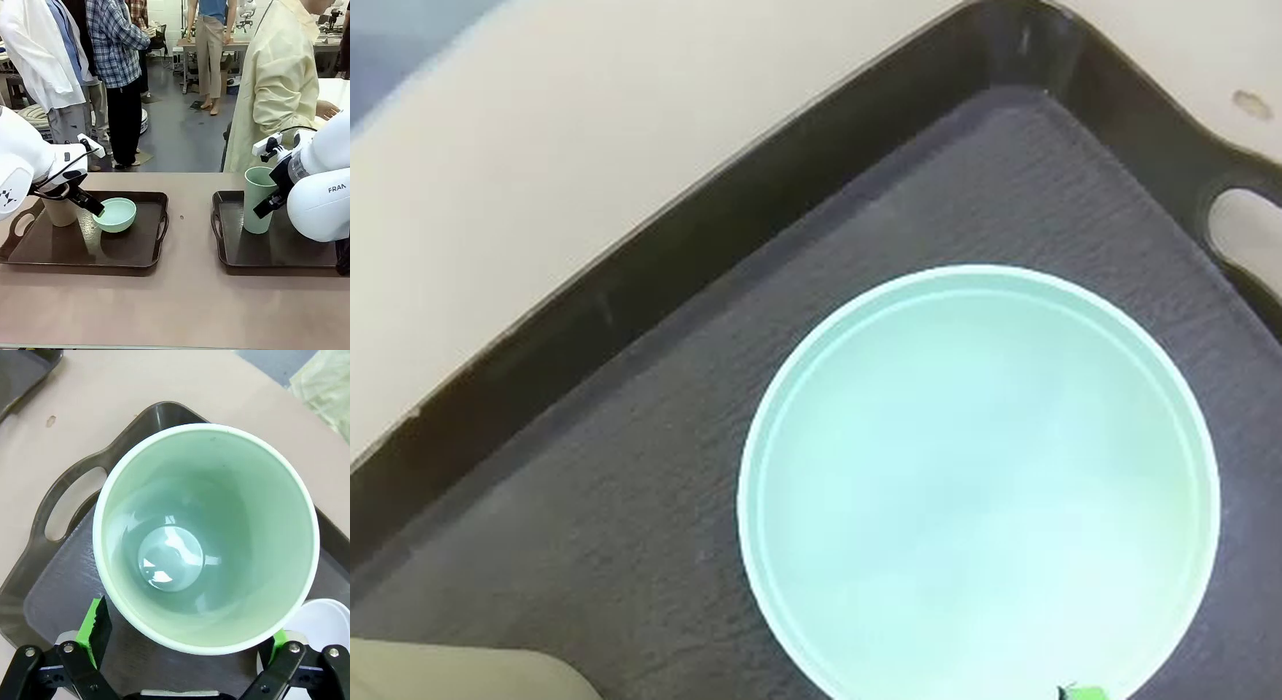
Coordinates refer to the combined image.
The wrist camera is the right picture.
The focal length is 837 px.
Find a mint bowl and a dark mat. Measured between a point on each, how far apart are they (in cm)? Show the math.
Mint bowl: at (981, 505), depth ≈ 21.7 cm
Dark mat: at (643, 519), depth ≈ 25.8 cm
Gap across the image ≈ 9.7 cm
Depth gap = 25.8 - 21.7 = 4.1 cm
Distance = √(gap across the image² + depth gap²) = √(9.7² + 4.1²) = 10.5 cm
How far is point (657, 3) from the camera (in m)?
0.30
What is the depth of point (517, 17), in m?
0.32
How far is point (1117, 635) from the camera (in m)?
0.18
